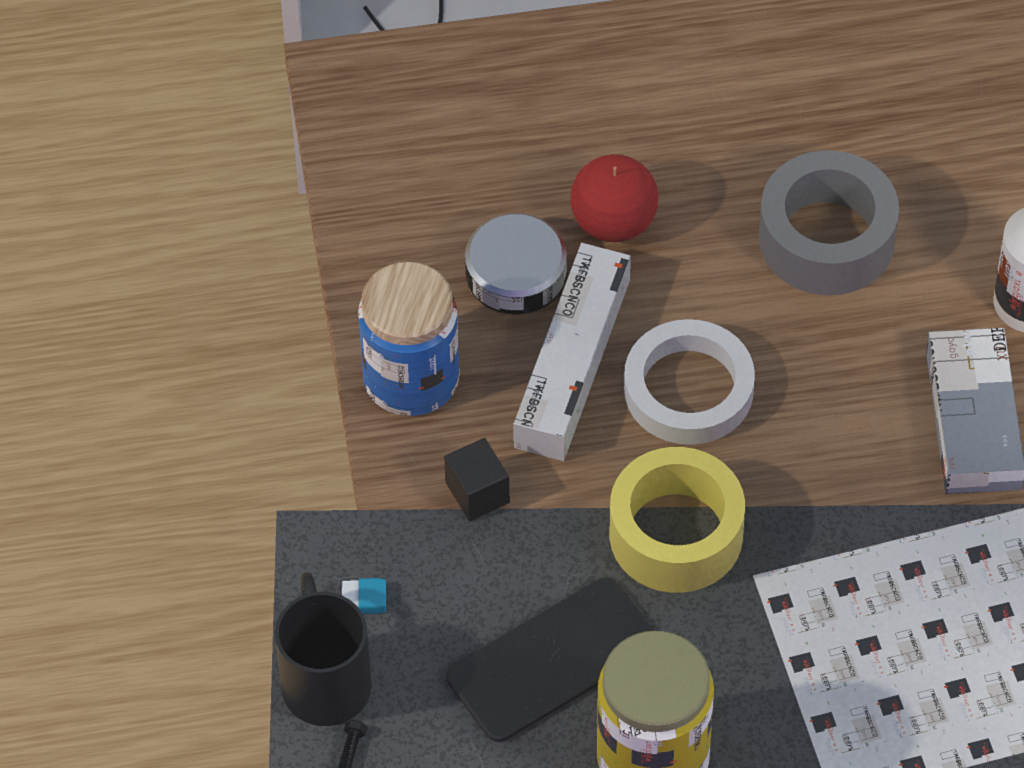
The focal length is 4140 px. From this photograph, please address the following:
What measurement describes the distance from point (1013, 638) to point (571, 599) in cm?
35.3

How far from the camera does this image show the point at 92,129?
4.630m

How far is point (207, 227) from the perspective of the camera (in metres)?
4.558

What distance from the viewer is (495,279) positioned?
3.444 metres

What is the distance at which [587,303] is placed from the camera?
11.237 ft

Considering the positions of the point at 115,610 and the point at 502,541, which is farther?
the point at 115,610

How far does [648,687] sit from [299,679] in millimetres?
279

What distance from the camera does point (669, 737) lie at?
10.252ft

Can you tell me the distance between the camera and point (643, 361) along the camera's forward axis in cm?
341.2

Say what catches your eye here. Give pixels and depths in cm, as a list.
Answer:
- mug [323,656]: 329.0 cm
- can [515,264]: 345.1 cm

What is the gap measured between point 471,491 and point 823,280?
1.196 ft

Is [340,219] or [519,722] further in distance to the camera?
[340,219]

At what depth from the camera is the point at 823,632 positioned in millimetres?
3301

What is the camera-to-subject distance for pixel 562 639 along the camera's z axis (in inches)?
129.57

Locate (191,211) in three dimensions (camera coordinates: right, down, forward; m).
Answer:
(-0.354, -0.190, 4.569)

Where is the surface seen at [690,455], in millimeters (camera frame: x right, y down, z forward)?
(144, 58, 3335)

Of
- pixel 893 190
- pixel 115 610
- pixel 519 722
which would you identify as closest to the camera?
pixel 519 722

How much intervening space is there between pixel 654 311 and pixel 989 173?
32.1cm
